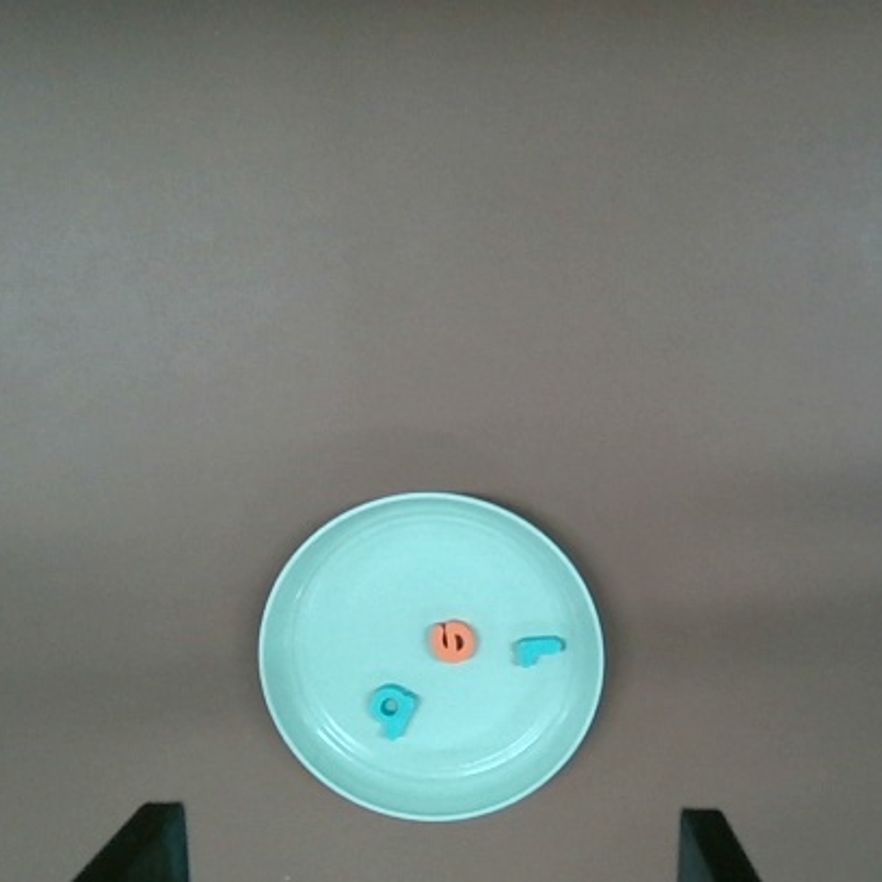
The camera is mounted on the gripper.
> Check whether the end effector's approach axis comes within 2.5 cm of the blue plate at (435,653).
no
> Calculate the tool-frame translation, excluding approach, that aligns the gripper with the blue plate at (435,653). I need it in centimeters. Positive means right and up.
[-2.2, -5.7]
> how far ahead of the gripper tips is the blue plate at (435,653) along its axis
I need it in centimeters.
32.8
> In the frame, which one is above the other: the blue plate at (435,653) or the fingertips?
the blue plate at (435,653)
